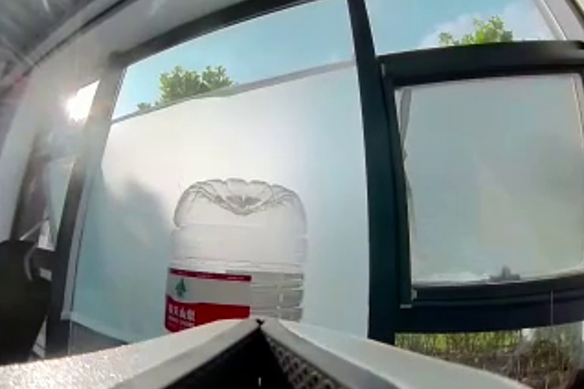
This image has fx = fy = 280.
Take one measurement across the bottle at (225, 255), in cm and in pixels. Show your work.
True span ≈ 21.4 cm
Edge pixels: (171, 253), (305, 260)
Span in pixels = √((305 - 171)² + (260 - 253)²) = 134 px
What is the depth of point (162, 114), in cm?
144.6
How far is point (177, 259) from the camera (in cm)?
41.2
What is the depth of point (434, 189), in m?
0.782
